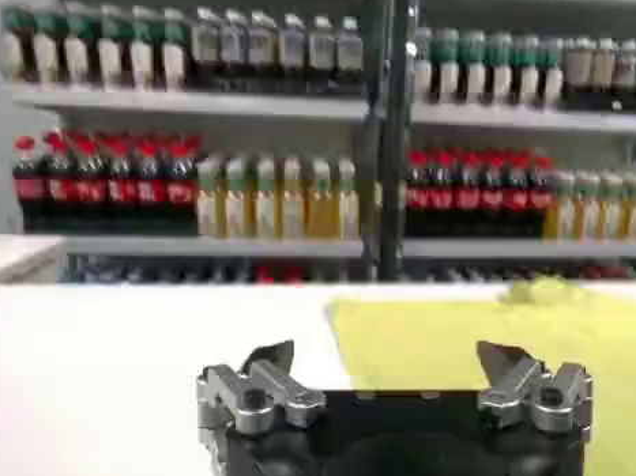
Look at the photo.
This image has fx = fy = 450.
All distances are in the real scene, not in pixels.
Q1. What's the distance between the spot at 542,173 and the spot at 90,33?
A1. That's roughly 1219 millimeters.

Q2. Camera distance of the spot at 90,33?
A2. Somewhere near 1143 millimeters.

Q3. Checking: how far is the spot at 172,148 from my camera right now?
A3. That's 1181 millimeters.

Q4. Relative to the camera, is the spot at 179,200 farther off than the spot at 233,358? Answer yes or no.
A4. yes

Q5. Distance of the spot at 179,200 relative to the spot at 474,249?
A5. approx 786 millimeters

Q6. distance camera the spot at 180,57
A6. Roughly 1139 millimeters from the viewpoint.

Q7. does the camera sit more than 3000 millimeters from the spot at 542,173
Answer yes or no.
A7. no

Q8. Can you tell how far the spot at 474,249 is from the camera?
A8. Estimated at 1193 millimeters.

